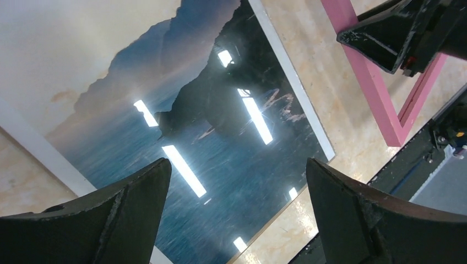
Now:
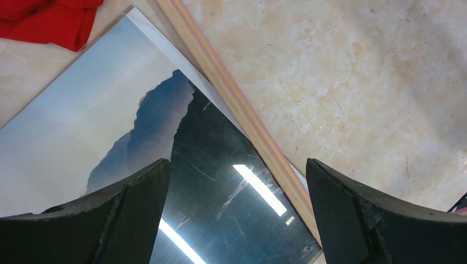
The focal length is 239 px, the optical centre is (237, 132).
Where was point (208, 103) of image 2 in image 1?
[253, 15]
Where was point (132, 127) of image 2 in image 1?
[174, 15]
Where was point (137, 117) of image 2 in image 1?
[181, 5]
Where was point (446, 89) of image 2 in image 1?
hidden
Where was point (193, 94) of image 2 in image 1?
[240, 1]
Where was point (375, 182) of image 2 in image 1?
[358, 126]
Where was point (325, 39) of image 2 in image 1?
out of view
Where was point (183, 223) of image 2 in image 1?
[207, 134]
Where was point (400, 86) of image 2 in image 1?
hidden
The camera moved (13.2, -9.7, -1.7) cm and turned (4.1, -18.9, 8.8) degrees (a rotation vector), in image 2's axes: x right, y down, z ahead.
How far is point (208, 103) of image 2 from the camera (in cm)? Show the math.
In image 1: (253, 15)
Lens distortion: small
Without the rotation = (253, 15) rotated by (-4.1, 18.9, -8.8) degrees = (317, 21)
Parallax in x = 317 - 208 = 109 px
Pixels from centre = 317 - 237 = 80 px
Depth = (focal length × move right - pixels from centre × move ahead) / parallax = (239 × 13.2 - 80 × (-1.7)) / 109 = (3154.8 - (-136)) / 109 = 3290.8 / 109 = 30.2 cm
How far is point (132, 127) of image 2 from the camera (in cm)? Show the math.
In image 1: (174, 15)
Lens distortion: small
Without the rotation = (174, 15) rotated by (-4.1, 18.9, -8.8) degrees = (240, 44)
Parallax in x = 240 - 132 = 108 px
Pixels from centre = 240 - 237 = 3 px
Depth = (focal length × move right - pixels from centre × move ahead) / parallax = (239 × 13.2 - 3 × (-1.7)) / 108 = (3154.8 - (-5.1)) / 108 = 3159.9 / 108 = 29.3 cm
